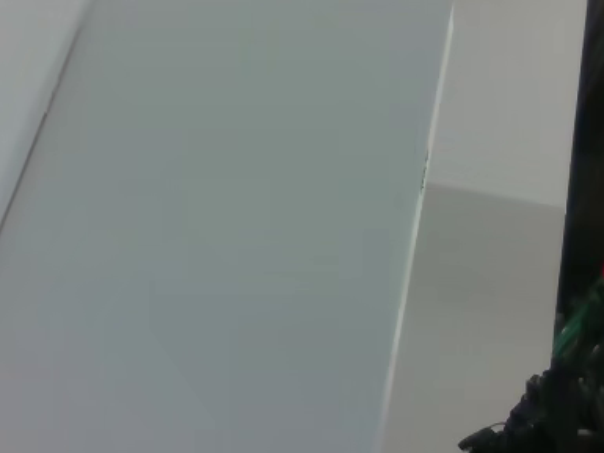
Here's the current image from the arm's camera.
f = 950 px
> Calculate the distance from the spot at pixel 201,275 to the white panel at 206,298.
About 24mm apart.
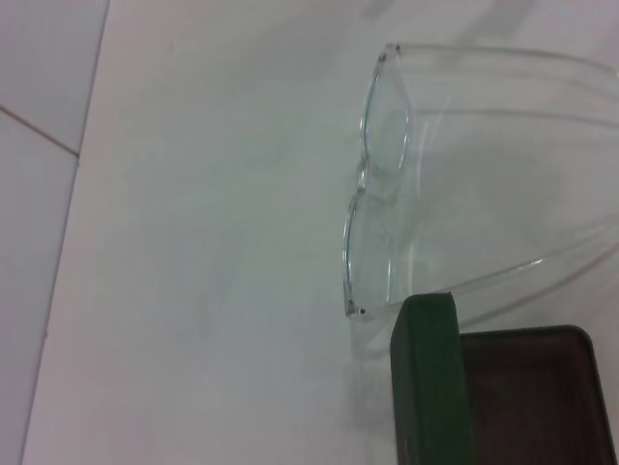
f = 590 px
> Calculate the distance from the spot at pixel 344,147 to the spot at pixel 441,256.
About 94mm apart.
